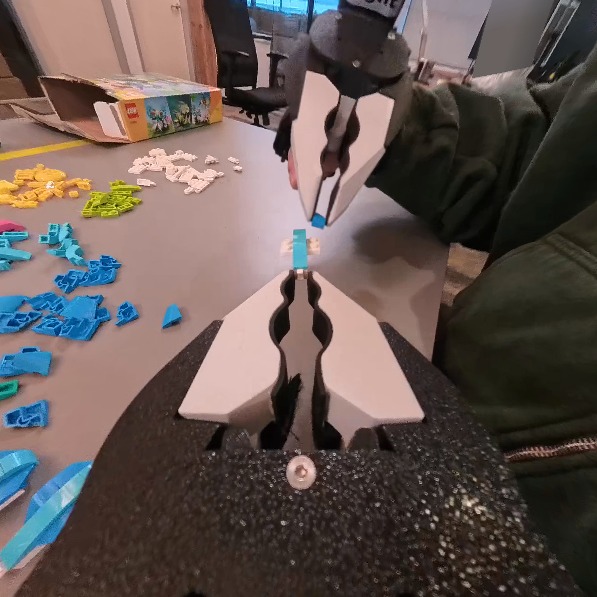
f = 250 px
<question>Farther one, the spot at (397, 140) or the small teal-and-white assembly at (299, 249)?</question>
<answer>The spot at (397, 140) is further away.</answer>
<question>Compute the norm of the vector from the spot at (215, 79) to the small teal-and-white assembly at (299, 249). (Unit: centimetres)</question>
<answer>Somewhere around 395.4 centimetres.</answer>
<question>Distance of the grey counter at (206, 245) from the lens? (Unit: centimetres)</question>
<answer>That's 26.9 centimetres.</answer>
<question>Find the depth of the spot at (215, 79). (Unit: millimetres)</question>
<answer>The depth is 2975 millimetres.</answer>
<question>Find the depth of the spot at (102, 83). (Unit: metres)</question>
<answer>Around 0.443 metres.</answer>
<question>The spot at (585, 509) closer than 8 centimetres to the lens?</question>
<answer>no</answer>
